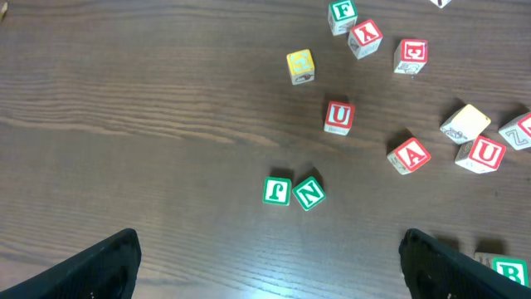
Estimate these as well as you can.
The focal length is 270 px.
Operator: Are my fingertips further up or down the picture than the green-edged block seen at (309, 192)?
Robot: In the picture, the fingertips appear further down.
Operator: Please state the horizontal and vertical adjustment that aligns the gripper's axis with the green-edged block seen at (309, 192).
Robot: It's 4.8cm right and 10.7cm down in the gripper's frame.
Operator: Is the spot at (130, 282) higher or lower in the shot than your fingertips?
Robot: In the shot, the spot at (130, 282) appears lower than the fingertips.
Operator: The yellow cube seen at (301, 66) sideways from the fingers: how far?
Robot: Maybe 4.3cm right.
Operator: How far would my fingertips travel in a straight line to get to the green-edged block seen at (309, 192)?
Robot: About 21.9cm straight-line.
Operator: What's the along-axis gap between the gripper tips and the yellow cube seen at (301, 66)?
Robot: 28.3cm along the approach axis.
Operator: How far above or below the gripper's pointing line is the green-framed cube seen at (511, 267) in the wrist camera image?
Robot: Around 14.9cm down, I think.
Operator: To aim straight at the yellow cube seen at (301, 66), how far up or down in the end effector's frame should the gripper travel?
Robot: A correction of 1.7cm up.
